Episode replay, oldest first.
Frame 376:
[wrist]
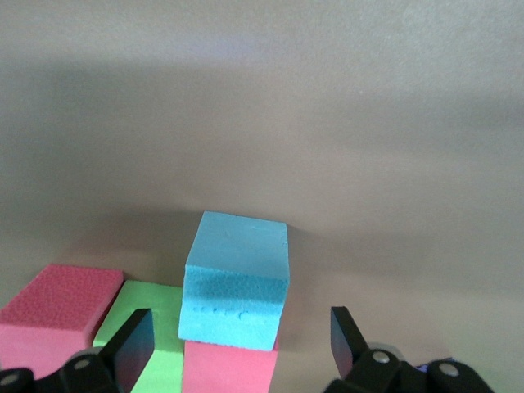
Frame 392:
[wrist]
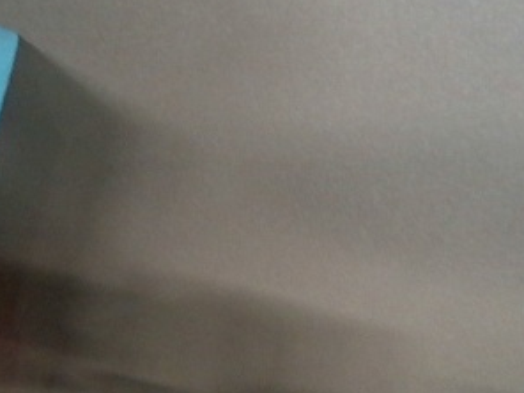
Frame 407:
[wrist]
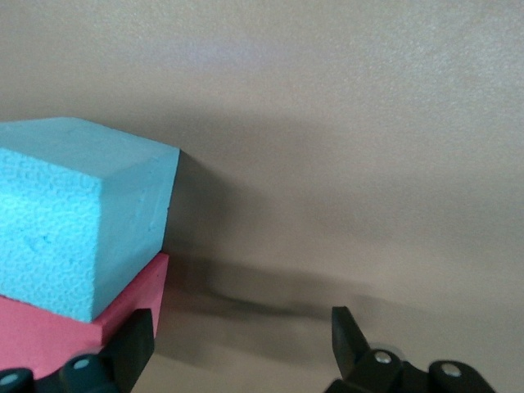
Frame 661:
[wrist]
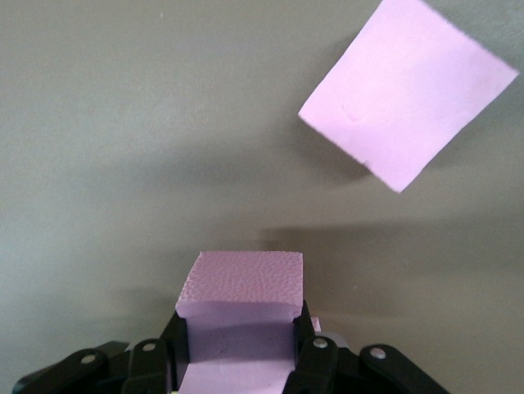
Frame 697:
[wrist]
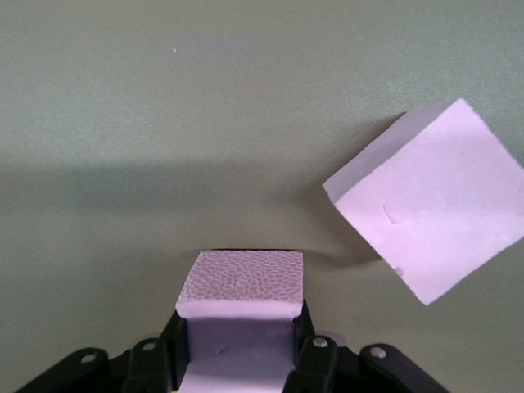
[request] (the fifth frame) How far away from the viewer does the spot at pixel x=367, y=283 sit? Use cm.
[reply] 19.1 cm
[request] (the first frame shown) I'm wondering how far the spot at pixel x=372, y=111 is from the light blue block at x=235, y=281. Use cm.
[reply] 12.8 cm
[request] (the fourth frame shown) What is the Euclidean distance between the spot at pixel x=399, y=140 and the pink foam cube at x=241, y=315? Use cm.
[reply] 10.0 cm
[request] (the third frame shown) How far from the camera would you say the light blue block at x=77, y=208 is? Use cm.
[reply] 10.1 cm
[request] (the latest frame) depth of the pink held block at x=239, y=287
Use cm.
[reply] 14.6 cm
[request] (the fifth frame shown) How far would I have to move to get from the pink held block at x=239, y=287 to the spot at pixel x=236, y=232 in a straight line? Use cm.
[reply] 5.1 cm
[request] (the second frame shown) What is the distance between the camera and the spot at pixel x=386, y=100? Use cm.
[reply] 15.6 cm
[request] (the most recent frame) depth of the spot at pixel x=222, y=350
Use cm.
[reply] 13.6 cm
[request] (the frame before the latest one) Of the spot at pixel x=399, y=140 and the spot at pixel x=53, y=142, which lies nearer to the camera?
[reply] the spot at pixel x=399, y=140
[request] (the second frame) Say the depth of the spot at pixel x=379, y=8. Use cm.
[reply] 14.9 cm
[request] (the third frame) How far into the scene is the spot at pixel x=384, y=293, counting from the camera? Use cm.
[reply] 16.1 cm
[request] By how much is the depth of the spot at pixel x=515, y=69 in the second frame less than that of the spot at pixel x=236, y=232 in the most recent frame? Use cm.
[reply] 4.0 cm
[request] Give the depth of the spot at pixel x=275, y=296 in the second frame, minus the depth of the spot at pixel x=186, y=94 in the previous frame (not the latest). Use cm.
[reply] -3.8 cm
